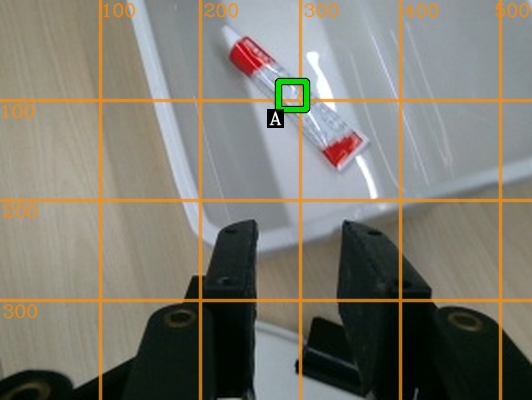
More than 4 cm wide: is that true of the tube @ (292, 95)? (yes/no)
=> no
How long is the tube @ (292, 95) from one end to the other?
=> roughly 14.0 cm
